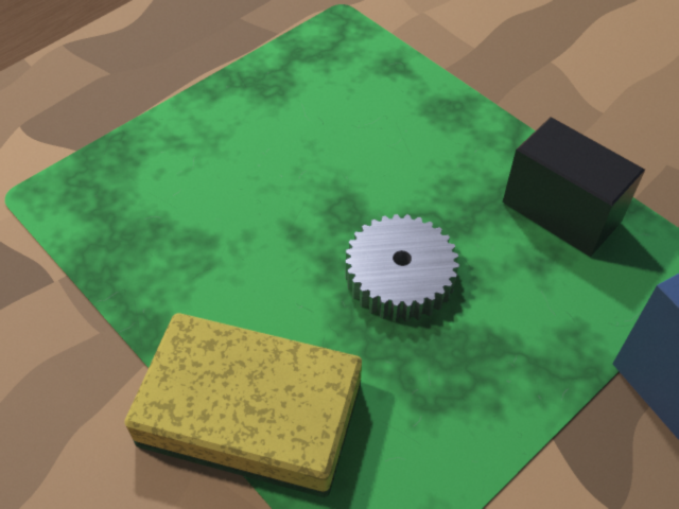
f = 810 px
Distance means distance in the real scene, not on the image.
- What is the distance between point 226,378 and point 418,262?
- 11.0 cm.
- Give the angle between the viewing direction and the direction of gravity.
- 36°.
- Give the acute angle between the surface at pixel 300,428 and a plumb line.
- 90°.
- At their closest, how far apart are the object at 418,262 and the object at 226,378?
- 3.5 cm.
